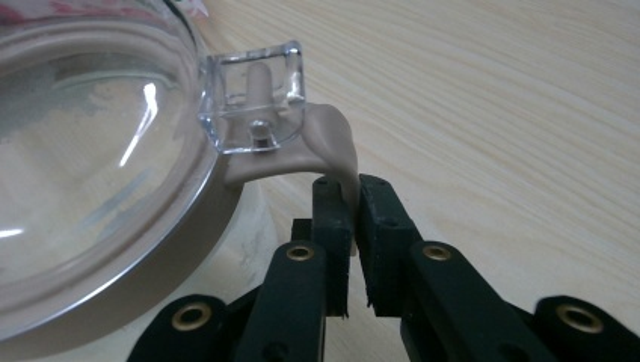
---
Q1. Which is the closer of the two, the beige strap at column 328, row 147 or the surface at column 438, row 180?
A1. the beige strap at column 328, row 147

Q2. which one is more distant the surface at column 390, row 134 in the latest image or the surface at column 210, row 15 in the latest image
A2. the surface at column 210, row 15 in the latest image

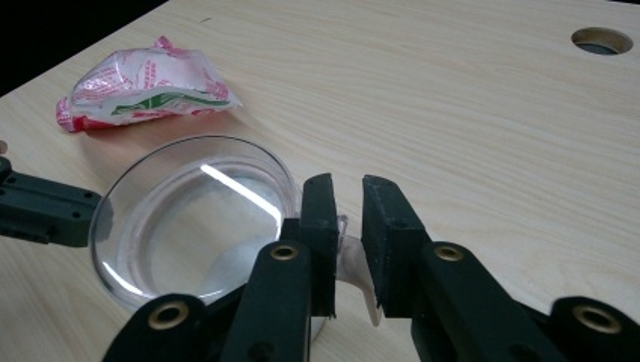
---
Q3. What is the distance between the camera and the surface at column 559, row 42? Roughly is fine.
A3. about 324 mm

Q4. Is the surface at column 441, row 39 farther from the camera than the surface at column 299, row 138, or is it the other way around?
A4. the surface at column 441, row 39

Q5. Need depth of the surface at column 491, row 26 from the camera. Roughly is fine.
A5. about 355 mm

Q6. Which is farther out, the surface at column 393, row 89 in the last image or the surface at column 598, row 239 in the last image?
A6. the surface at column 393, row 89 in the last image

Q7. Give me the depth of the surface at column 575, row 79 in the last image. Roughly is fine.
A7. about 290 mm

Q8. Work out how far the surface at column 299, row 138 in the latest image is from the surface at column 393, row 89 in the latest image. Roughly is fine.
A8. about 103 mm

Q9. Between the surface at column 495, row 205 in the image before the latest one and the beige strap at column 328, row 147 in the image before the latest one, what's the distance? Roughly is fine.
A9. about 110 mm

